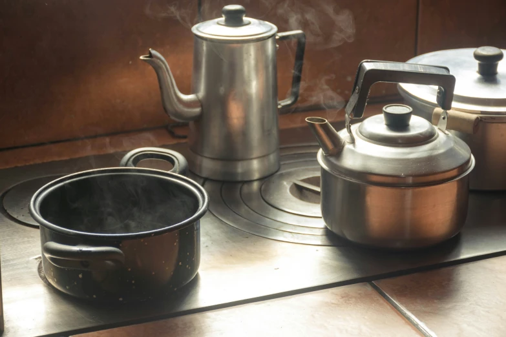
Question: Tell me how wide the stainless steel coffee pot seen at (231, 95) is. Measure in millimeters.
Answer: 247

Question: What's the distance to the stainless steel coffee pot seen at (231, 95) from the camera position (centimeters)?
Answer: 143.8

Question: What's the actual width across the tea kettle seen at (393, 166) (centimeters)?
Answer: 18.8

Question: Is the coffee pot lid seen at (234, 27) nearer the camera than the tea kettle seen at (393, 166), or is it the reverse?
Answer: tea kettle

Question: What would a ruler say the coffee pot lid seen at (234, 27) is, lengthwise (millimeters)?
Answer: 117

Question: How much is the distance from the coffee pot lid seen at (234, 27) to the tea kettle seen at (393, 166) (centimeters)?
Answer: 33.8

